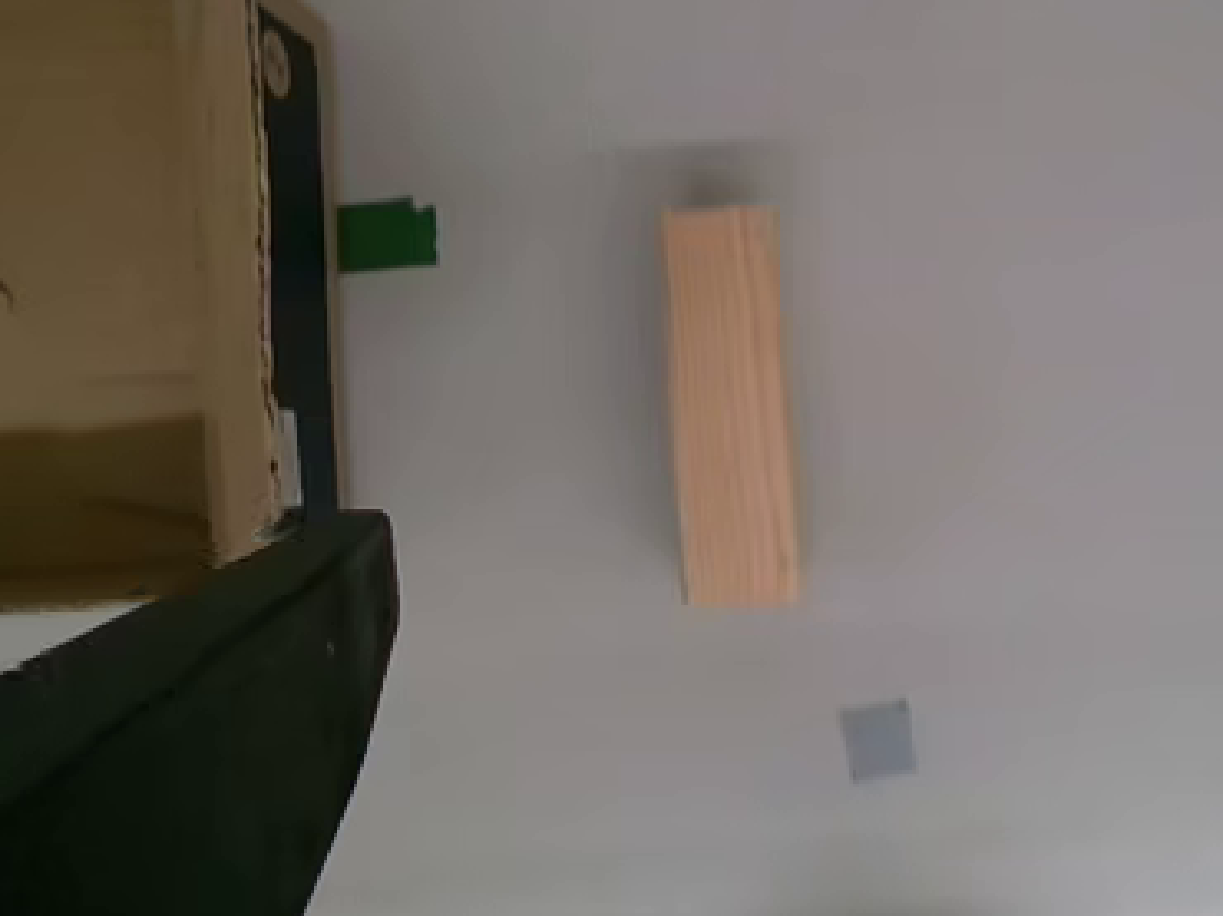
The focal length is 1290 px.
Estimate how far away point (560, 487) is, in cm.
46.3
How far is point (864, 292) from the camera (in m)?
0.47
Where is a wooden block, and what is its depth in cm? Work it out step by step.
Pixel: (732, 421)
Edges: (718, 209), (742, 605)
Size in the image = √((742 - 718)² + (605 - 209)²) = 397 px
Physical size ≈ 12.4 cm
Depth = focal length · physical size / size in the image = 1290 · 12.4 / 397 = 40.3 cm
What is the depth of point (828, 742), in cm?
45.2
